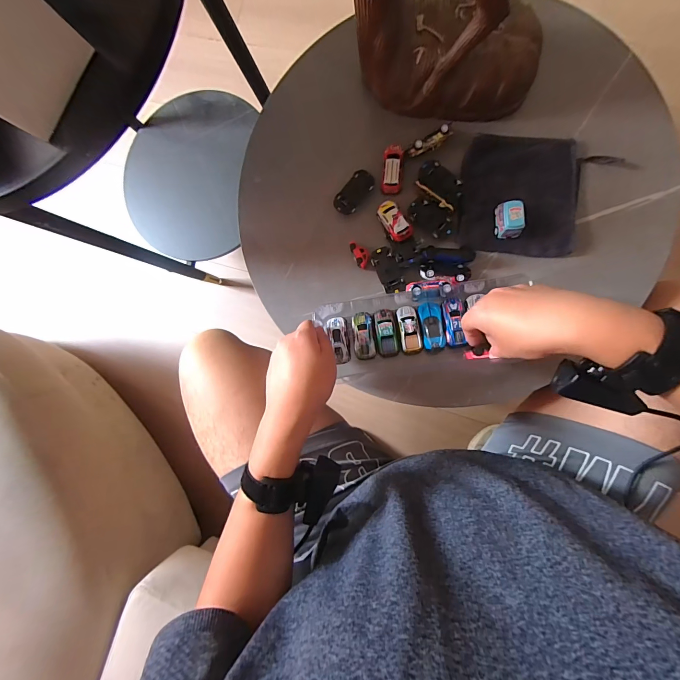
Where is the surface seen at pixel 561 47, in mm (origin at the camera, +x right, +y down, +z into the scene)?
(294, -388, 440)

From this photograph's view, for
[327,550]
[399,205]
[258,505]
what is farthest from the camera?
[399,205]

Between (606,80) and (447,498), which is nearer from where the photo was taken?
(447,498)

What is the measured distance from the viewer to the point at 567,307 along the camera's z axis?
0.931 feet

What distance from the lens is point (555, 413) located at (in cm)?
47.5

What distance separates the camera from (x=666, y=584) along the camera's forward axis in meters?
0.238

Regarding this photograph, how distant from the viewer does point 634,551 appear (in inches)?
10.63

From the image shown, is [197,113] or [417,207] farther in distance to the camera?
[197,113]

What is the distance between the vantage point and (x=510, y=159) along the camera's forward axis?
0.439 metres

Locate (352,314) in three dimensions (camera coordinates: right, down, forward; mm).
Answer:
(17, -36, 466)

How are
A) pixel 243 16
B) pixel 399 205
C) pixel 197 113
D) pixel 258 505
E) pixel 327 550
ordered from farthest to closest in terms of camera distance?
pixel 243 16
pixel 197 113
pixel 399 205
pixel 327 550
pixel 258 505

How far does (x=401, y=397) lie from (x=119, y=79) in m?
0.493

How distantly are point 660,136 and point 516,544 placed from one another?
51.5cm

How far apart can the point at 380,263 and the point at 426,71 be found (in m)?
0.236

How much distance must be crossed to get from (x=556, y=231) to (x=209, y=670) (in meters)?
0.572

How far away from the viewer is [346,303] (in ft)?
1.525

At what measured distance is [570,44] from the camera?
437mm

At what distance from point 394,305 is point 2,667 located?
2.799 feet

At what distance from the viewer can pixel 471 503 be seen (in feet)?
1.115

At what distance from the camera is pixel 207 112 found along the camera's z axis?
772mm

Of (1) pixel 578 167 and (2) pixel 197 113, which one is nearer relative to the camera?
(1) pixel 578 167

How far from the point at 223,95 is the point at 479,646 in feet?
3.302

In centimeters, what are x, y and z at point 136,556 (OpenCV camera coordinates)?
(-37.5, 39.8, 61.1)
